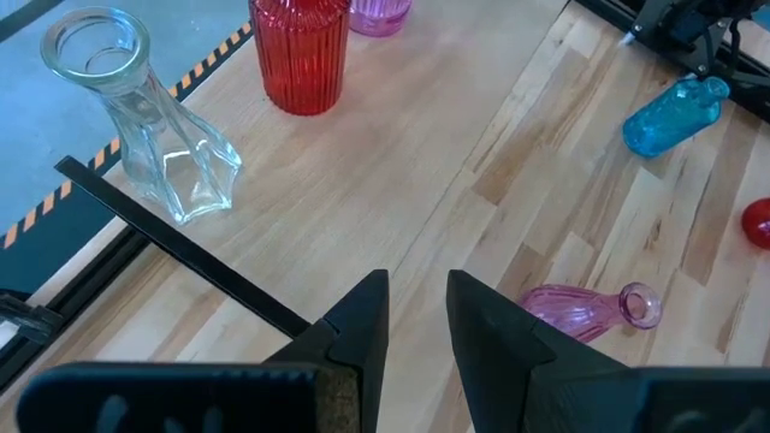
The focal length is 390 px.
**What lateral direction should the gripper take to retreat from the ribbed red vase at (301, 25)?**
Right.

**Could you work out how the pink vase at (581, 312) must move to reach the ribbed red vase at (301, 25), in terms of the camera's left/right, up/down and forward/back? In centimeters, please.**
22.0 cm left, 19.4 cm up, 11.5 cm back.

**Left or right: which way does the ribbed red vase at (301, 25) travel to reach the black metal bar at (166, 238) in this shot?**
Left.

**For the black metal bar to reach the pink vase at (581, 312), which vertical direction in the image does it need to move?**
Down.

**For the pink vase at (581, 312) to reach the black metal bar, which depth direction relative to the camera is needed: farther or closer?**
Closer.

